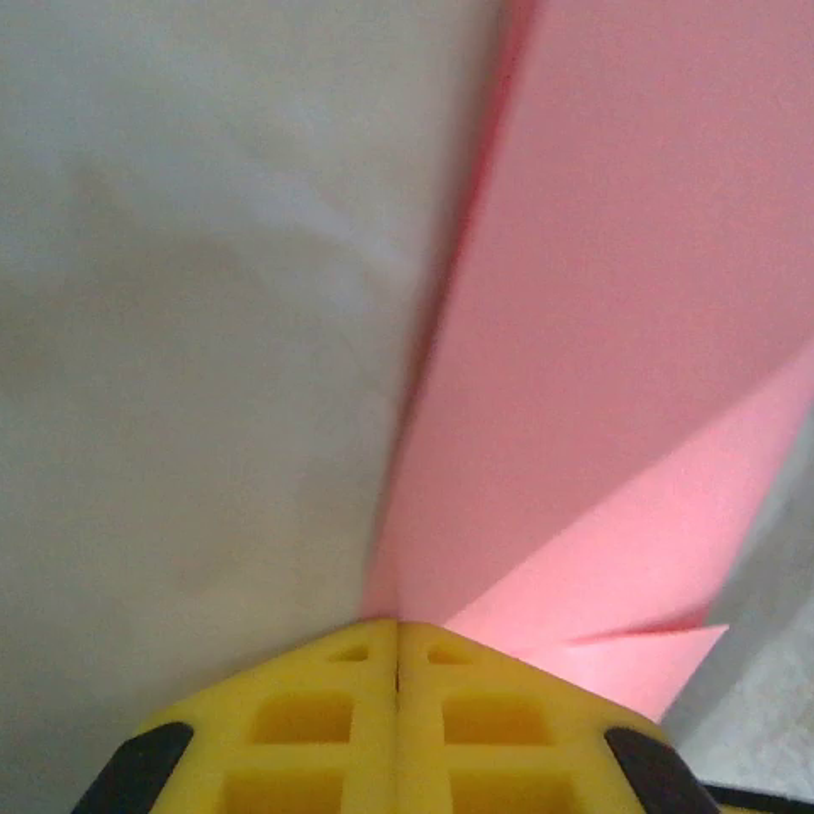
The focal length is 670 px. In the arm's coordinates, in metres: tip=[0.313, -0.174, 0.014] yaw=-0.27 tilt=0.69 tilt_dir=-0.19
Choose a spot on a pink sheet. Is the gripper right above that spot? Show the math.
Pink sheet: at (702, 168)
Going straight down, the gripper lands at: (384, 644)
Error right in the image ≈ 0.055 m
Error up in the image ≈ 0.064 m
Image right, in the arm's axes = (cos(yaw), sin(yaw)) = (cos(-0.27), sin(-0.27)) = (0.964, -0.267)
Image up, in the arm's axes = (-sin(yaw), cos(yaw)) = (0.267, 0.964)
Move = error right · image right + error up · image up = 0.055 · (0.964, -0.267) + 0.064 · (0.267, 0.964) = (0.070, 0.047) m
Target = tip + move = (0.313, -0.174) + (0.070, 0.047) = (0.383, -0.127) m
Length of the move = √(0.070² + 0.047²) = 0.084 m
Lined up (within 0.02 m)? 0.084 ≥ 0.02, so no
